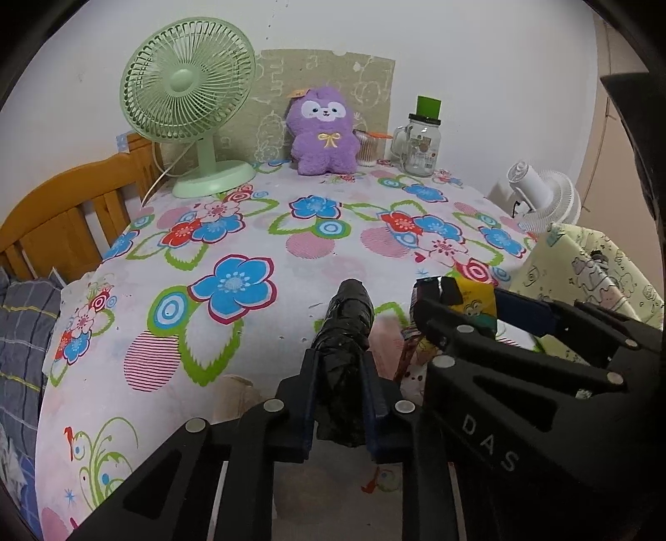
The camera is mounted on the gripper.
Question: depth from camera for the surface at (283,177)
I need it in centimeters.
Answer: 45 centimeters.

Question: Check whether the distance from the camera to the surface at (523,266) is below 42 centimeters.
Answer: Yes.

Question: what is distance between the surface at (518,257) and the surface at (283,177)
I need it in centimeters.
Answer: 42 centimeters.

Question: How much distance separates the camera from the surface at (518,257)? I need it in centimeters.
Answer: 30 centimeters.

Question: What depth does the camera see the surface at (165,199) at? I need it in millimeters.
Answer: 388 millimeters.

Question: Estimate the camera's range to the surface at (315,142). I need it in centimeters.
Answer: 43 centimeters.

